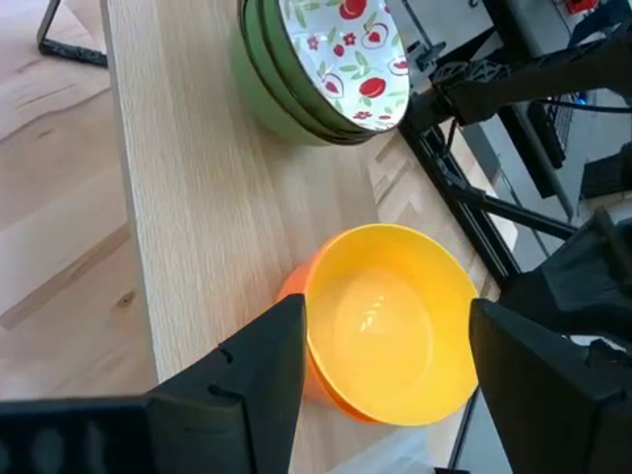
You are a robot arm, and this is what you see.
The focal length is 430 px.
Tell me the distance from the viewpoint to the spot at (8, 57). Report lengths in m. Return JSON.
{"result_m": 0.359}
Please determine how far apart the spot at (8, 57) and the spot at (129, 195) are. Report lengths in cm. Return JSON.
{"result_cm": 22.0}
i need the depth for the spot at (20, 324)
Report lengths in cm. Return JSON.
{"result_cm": 31.9}
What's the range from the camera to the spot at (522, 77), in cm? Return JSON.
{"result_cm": 48.3}
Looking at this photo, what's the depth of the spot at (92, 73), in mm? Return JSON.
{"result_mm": 397}
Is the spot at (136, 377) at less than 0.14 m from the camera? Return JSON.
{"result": false}
